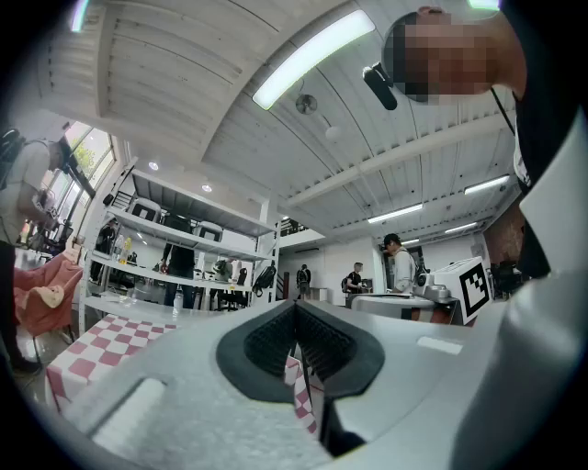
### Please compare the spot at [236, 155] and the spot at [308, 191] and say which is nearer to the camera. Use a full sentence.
Of the spot at [236, 155] and the spot at [308, 191], the lower depth value goes to the spot at [236, 155].

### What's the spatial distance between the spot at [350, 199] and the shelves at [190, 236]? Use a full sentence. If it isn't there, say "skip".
From the spot at [350, 199] to the shelves at [190, 236] it is 3.14m.

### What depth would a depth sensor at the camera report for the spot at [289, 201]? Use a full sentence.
Judging by eye, the spot at [289, 201] is 3.13m from the camera.

